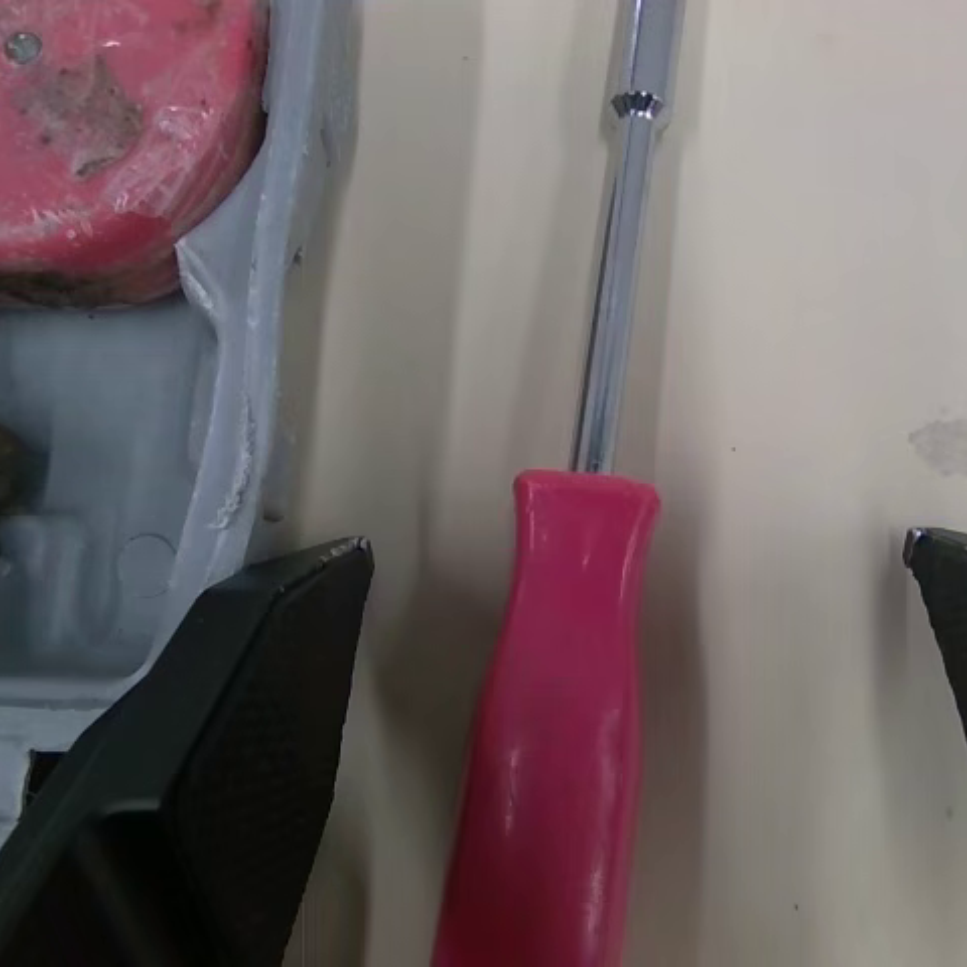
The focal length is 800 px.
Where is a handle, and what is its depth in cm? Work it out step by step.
Pixel: (538, 881)
Edges: (478, 715), (638, 735)
Span in the image = √((638 − 478)² + (735 − 715)²) = 161 px
Actual span ≈ 1.8 cm
Depth = focal length × actual span ÷ span in the image = 800 × 1.8 ÷ 161 = 8.9 cm
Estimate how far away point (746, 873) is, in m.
0.10
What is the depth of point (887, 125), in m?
0.12
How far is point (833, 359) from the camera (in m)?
0.11
